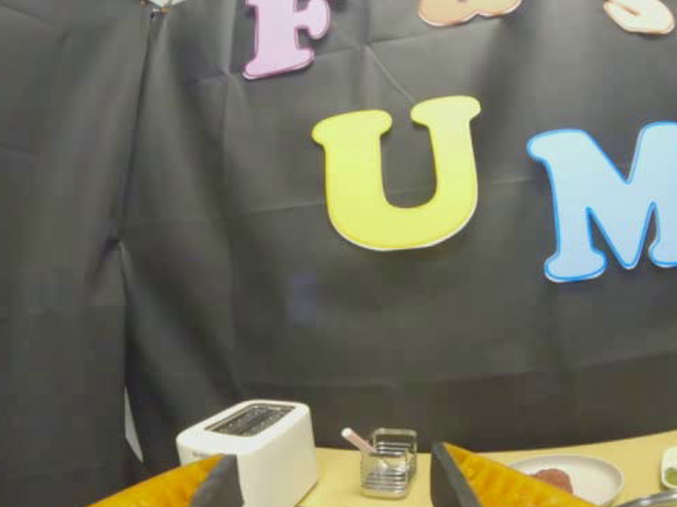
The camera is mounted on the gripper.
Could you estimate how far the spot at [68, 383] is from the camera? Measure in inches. 31.0 in.
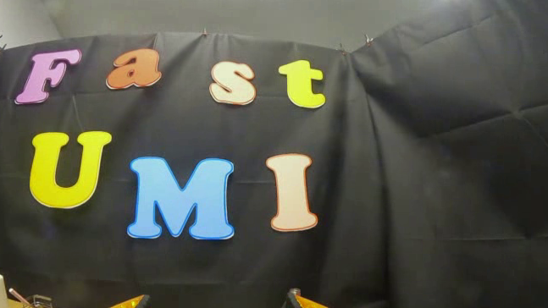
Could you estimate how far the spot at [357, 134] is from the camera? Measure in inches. 42.0 in.
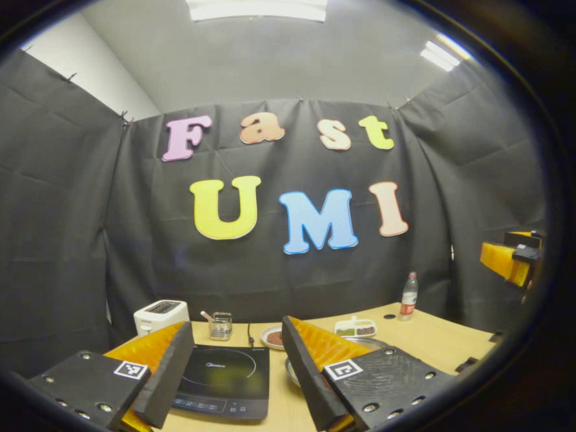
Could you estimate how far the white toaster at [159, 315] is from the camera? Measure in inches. 19.4 in.
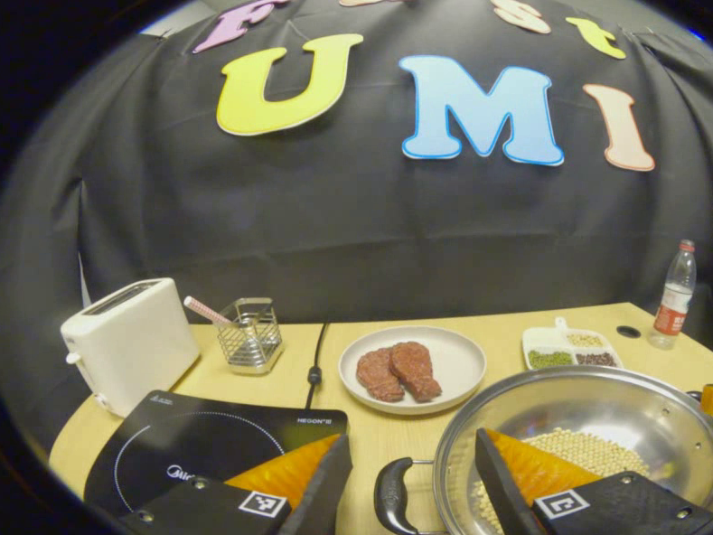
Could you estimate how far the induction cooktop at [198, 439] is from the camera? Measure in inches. 8.4 in.
